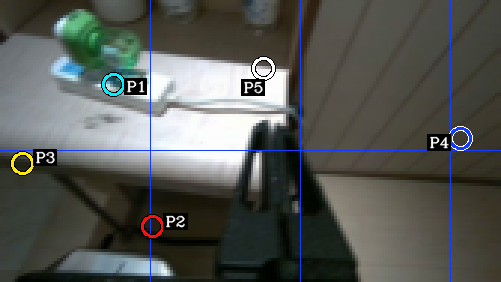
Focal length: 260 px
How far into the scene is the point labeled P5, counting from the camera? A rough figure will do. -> ~447mm
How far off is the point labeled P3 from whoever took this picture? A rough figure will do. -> ~355mm
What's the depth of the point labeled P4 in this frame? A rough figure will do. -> ~936mm
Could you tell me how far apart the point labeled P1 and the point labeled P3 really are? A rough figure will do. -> ~162mm
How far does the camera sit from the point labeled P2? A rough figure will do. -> ~1099mm
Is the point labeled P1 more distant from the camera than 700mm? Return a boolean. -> false
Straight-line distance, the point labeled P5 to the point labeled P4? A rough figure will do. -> ~893mm
